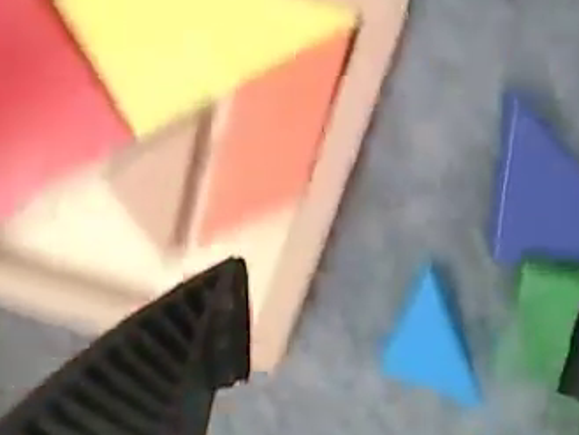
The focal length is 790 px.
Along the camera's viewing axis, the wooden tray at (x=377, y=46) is 208 mm out.
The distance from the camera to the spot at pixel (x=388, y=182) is 228 mm.
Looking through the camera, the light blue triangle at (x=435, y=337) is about 233 mm away.
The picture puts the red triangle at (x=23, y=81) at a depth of 220 mm.
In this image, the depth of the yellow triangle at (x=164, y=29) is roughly 211 mm.
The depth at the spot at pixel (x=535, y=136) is 214 mm.
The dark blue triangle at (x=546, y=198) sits 218 mm from the camera.
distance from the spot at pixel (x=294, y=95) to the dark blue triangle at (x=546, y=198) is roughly 75 mm
